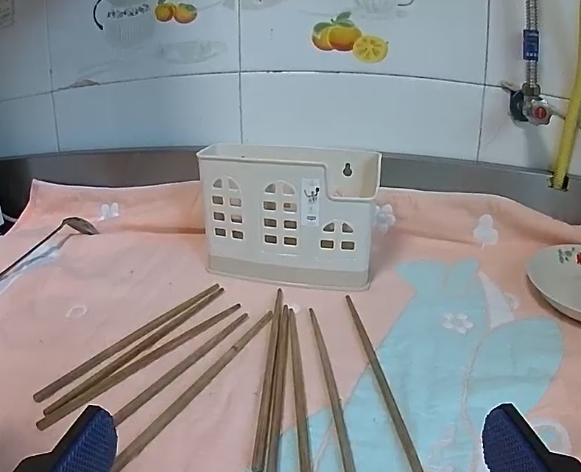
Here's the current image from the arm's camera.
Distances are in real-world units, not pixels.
Judging from the image, how far is the point at column 184, row 88 from the point at column 473, row 342? A rough figure will do.
Answer:
about 506 millimeters
If you measured straight from the point at column 118, row 226 to the point at column 419, row 77 with a ruler, what would you get? A rough figure will do.
Answer:
about 470 millimeters
i need the depth for the point at column 473, row 342
A rough figure will do.
Answer:
about 406 millimeters
Give the depth of the point at column 419, row 77 relative to the camera. A rough figure will do.
Answer:
about 561 millimeters
